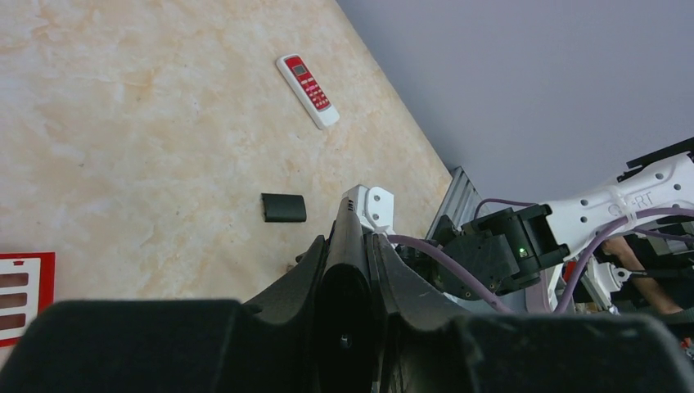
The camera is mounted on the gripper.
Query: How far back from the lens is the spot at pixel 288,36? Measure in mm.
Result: Roughly 624 mm
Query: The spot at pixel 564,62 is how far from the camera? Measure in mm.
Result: Roughly 717 mm
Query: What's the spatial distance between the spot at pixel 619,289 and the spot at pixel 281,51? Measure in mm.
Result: Roughly 1488 mm
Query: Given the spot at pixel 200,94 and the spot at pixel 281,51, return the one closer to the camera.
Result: The spot at pixel 200,94
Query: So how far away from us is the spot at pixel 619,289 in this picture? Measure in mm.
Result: Roughly 1338 mm
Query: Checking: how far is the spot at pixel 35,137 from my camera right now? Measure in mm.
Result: Roughly 313 mm
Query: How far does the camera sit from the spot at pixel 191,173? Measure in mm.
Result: Roughly 407 mm
